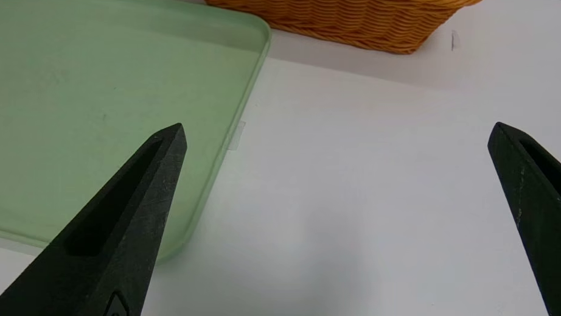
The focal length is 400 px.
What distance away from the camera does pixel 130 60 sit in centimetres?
37.1

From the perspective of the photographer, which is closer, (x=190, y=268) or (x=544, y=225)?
(x=544, y=225)

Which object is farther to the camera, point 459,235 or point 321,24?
point 321,24

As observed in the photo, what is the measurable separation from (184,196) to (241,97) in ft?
0.353

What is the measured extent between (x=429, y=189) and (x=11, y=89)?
354mm

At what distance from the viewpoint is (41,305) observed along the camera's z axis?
0.225ft

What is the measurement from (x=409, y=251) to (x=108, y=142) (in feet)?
0.785

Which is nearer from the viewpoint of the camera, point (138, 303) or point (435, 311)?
point (138, 303)

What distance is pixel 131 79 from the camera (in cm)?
35.7

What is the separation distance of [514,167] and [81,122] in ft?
1.028

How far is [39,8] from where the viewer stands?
0.414 metres

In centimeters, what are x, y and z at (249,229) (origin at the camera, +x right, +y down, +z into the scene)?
(-2.1, 4.9, 27.3)

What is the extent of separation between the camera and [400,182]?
302 mm

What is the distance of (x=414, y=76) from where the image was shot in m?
0.379

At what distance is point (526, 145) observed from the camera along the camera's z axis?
0.361 feet

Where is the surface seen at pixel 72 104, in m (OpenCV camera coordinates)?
(-0.173, -0.045, 0.336)

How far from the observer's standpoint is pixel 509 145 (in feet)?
0.371

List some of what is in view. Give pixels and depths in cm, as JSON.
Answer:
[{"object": "orange basket", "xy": [336, 5], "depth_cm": 35.1}, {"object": "green tray", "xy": [30, 84], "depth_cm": 34.9}]
